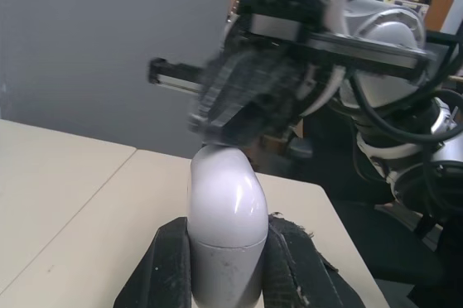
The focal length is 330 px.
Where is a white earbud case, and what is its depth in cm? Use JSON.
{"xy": [226, 239], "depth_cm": 7.4}
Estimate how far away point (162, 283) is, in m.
0.064
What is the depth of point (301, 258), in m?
0.069
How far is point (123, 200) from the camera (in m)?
0.467
